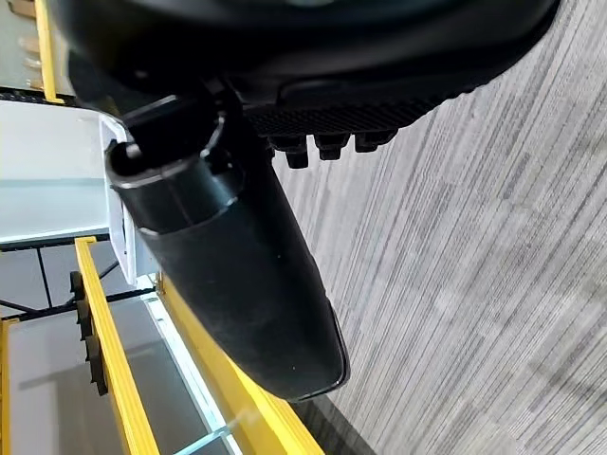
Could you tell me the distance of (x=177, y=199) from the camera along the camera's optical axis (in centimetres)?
6.2

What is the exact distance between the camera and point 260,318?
0.09 meters

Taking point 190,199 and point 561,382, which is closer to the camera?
point 190,199

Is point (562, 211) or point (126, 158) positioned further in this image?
point (562, 211)

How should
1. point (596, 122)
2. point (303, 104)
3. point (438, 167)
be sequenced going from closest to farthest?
point (303, 104) < point (596, 122) < point (438, 167)

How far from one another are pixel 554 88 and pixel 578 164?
5.44 inches

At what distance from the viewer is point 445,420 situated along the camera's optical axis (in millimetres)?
708

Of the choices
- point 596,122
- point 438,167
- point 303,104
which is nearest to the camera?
point 303,104

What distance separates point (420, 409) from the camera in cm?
75.7

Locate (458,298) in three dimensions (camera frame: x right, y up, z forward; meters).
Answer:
(0.361, -0.143, 0.659)

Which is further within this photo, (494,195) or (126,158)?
(494,195)

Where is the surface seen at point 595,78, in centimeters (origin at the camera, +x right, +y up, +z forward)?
(47.2, 25.4, 44.8)

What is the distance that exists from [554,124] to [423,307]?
0.46 metres

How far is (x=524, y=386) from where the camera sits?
0.57 m

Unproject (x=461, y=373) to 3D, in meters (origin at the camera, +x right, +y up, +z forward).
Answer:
(0.374, -0.323, 0.669)

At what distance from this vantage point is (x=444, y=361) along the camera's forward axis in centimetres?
69.9

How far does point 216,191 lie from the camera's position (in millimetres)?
65

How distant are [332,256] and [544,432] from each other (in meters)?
0.64

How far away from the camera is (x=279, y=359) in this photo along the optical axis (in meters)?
0.10

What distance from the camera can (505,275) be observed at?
22.92 inches

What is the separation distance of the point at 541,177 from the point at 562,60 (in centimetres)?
19.7

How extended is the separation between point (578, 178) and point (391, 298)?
0.47 metres

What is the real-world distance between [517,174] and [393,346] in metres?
0.52
